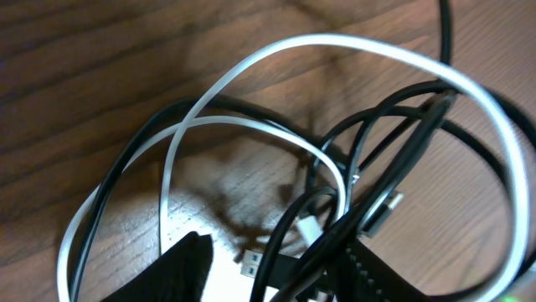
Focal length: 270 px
Query: Given the wrist camera frame, should the end effector be moved up or down to point directly at the small plug located at column 250, row 262?
Result: down
Query: Tool tip moves 5.2 cm along its heading. Still short of the small plug located at column 250, row 262 afterwards? Yes or no?
Result: no
Query: Sideways, where's the small plug located at column 250, row 262 compared to the fingertips? [centimetres] Roughly is fine.
Result: left: 1
